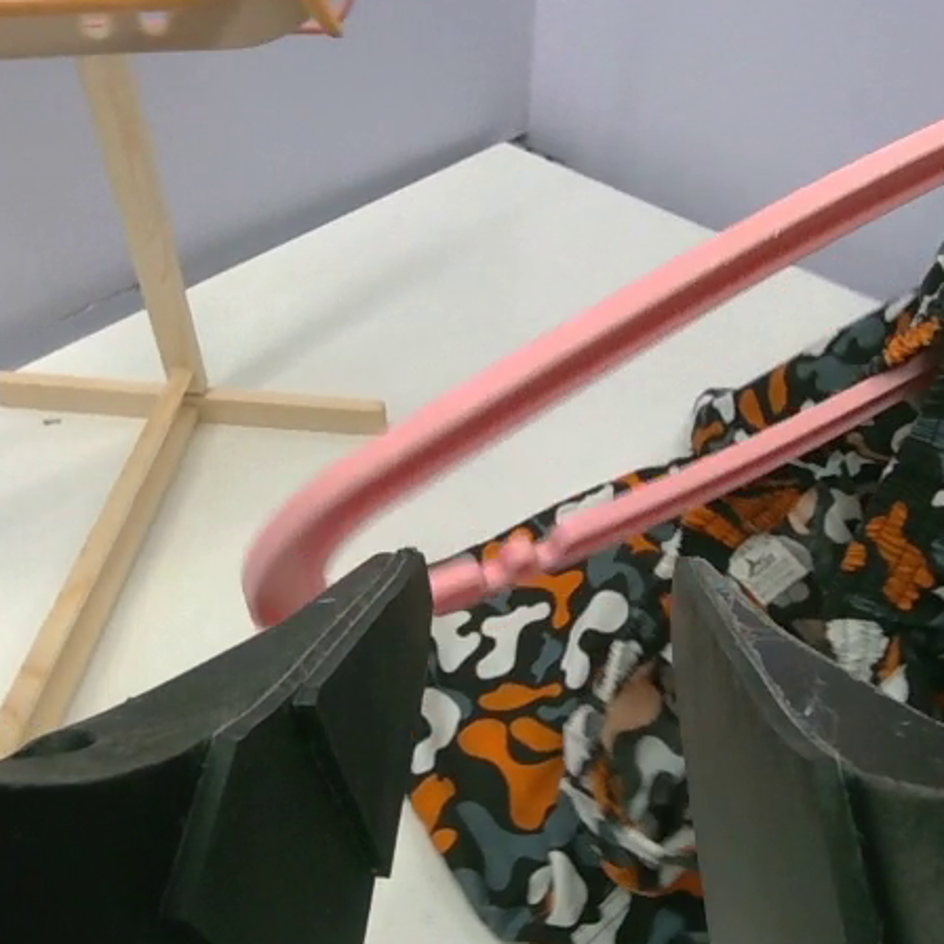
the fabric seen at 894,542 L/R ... Right.
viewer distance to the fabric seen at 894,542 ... 0.309 m.
